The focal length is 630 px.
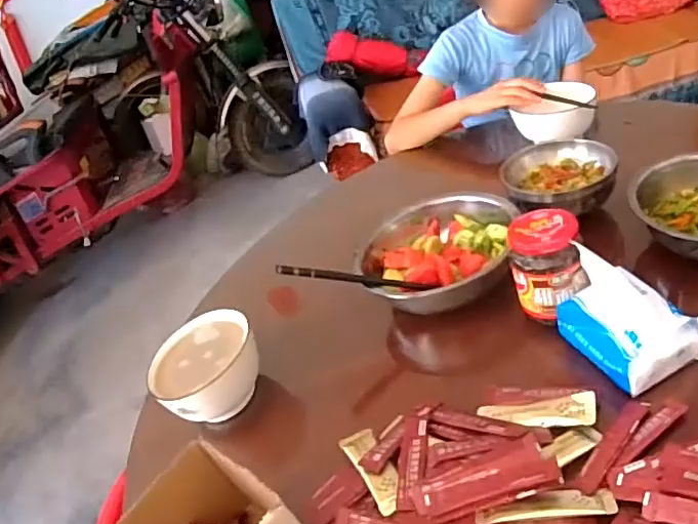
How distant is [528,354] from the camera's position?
714 mm

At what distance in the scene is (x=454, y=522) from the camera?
0.468 meters

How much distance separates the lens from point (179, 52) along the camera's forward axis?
8.544 feet

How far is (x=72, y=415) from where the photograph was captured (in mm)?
2336

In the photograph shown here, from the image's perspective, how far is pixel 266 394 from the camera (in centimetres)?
77.4

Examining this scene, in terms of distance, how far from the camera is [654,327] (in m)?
0.514

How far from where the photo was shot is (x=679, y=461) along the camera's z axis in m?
0.439

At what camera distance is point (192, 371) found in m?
0.719
